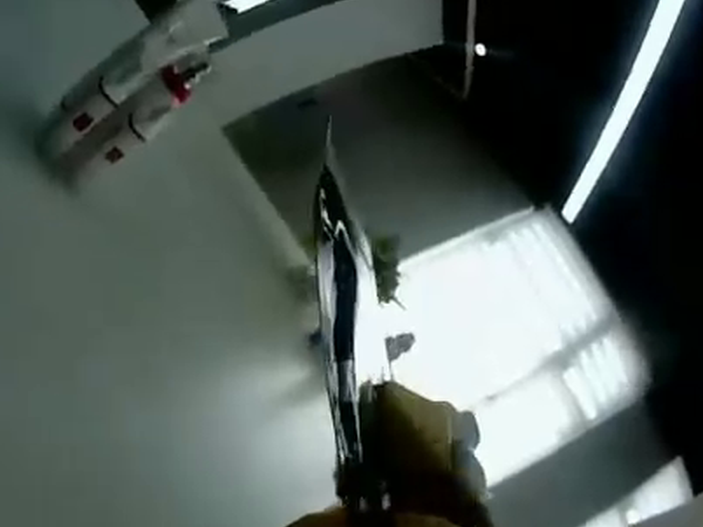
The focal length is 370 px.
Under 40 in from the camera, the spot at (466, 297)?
No.
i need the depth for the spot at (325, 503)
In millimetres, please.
Approximately 459 mm.
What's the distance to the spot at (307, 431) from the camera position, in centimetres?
Approximately 57.7 cm.
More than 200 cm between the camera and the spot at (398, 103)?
Yes.
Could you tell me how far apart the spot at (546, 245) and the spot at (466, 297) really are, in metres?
Approximately 0.791 m.
